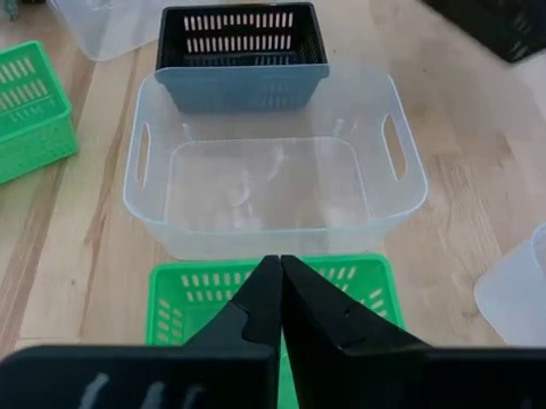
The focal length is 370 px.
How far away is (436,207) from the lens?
32.4 cm

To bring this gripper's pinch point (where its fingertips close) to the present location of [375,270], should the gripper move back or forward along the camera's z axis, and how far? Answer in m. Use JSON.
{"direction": "forward", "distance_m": 0.120}

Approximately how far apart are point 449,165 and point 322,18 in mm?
241

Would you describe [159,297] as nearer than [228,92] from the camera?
Yes

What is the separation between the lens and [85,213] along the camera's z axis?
0.300 metres

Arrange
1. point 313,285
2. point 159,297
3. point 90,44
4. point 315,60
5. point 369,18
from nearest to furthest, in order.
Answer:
point 313,285 < point 159,297 < point 315,60 < point 90,44 < point 369,18

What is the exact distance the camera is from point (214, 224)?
302 mm

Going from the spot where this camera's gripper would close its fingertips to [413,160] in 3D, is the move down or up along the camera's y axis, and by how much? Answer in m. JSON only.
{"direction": "up", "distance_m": 0.048}

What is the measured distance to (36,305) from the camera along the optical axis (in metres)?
0.258

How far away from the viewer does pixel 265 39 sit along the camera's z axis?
39.8 cm

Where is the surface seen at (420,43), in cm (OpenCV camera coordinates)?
(16.8, -18.5, 43.8)

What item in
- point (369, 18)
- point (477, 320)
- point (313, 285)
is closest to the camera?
point (313, 285)

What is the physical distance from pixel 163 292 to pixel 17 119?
0.269 meters

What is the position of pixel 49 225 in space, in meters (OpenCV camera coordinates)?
(-0.188, 0.018, 0.292)

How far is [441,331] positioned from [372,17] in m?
0.371

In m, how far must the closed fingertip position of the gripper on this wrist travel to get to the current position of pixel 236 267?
0.114

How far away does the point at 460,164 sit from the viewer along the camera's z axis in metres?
0.349

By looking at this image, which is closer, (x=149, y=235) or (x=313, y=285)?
(x=313, y=285)

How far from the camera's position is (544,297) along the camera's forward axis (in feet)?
0.924

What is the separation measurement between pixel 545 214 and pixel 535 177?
38 mm

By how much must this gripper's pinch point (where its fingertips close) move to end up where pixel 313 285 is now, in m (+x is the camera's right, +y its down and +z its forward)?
(0.008, -0.001, -0.026)

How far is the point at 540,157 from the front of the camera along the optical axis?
0.358m

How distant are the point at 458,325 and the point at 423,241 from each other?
0.067 metres

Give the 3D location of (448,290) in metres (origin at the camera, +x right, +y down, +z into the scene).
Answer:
(0.131, 0.064, 0.286)

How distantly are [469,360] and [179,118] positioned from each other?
0.326 m

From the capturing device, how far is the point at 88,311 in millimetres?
258

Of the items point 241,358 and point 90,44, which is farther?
point 90,44
